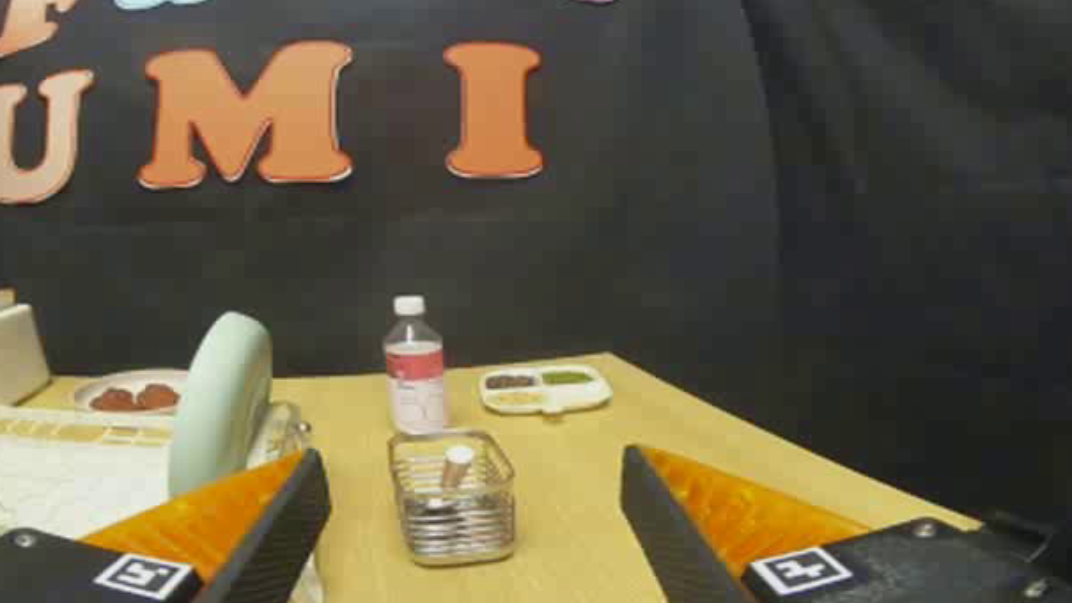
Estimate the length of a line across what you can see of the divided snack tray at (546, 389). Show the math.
Real size ≈ 16.4 cm
Edge pixels: (479, 390), (612, 390)
Apparent size = 612 - 479 = 133 px
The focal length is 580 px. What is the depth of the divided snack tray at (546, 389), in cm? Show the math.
Depth = focal length × real size / apparent size = 580 × 16.4 / 133 = 71.5 cm
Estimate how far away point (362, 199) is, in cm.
84.3
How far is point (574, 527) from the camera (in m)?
0.380
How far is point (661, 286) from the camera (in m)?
0.908
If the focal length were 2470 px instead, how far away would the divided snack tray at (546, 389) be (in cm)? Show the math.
Depth = focal length × real size / apparent size = 2470 × 16.4 / 133 = 304.6 cm
